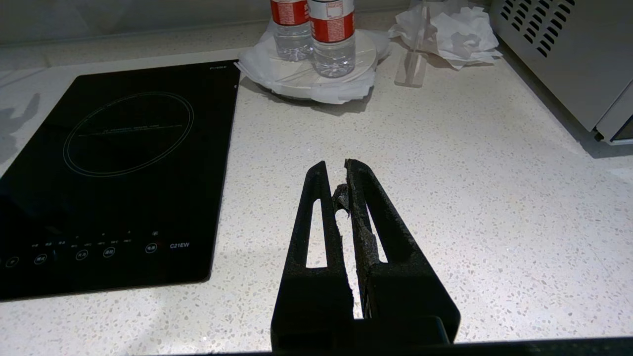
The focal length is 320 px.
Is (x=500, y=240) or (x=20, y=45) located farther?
(x=20, y=45)

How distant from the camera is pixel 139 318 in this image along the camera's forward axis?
29.5cm

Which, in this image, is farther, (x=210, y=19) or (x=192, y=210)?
(x=210, y=19)

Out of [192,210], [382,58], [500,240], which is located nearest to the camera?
[500,240]

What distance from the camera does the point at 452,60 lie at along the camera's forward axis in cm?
51.5

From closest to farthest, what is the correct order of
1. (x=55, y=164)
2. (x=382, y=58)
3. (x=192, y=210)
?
(x=192, y=210), (x=55, y=164), (x=382, y=58)

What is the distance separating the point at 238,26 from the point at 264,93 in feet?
0.62

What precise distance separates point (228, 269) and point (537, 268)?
30.3cm

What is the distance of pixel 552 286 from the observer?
0.29 meters

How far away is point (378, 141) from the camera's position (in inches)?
16.77

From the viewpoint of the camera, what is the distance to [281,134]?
1.471 ft

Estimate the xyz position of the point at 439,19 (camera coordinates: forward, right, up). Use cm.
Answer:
(51.5, 19.9, 26.0)

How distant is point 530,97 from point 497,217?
0.786 feet

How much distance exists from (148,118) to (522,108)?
559 mm

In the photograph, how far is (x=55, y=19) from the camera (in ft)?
1.85

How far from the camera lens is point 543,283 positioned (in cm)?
29.4

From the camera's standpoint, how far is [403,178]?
382 millimetres

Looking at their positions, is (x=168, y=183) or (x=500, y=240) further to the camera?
(x=168, y=183)

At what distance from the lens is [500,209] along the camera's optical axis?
34.7 centimetres

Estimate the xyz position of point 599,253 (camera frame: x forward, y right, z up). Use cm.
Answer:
(30.9, 27.7, -7.4)

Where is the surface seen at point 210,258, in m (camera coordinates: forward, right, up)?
(0.328, -0.111, -0.083)

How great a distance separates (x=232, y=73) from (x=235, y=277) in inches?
14.89

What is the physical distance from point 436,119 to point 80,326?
18.64 inches
